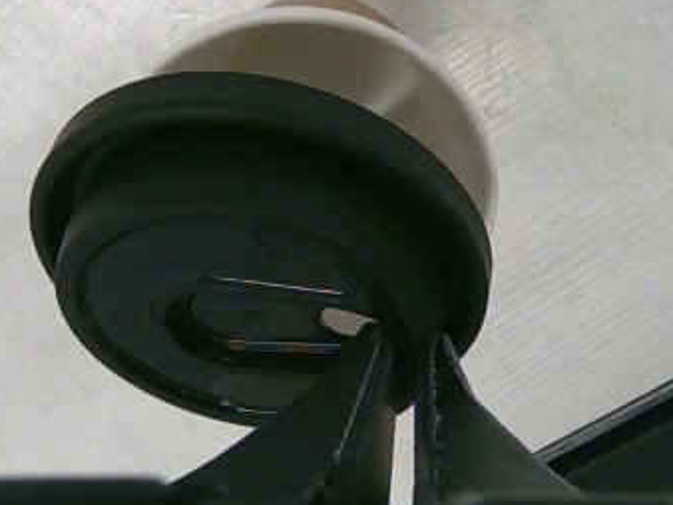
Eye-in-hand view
What distance separates the black lid at <200, 249> from the camera, in cm? Answer: 13.5
how much further back is the point at <44, 456> compared to the point at <474, 237>
Report lengths in cm. Answer: 20.5
The point at <672, 263> and the point at <86, 203>: which of them is farther from the lens? Answer: point at <672, 263>
What's the depth to the point at <614, 356>, in cm? Answer: 30.9
For this image, determine the depth of the point at <136, 241>. Report lengths in cm. Answer: 13.4
If I'm looking through this camera, how far away is the point at <586, 456>, in cm? Answer: 33.7
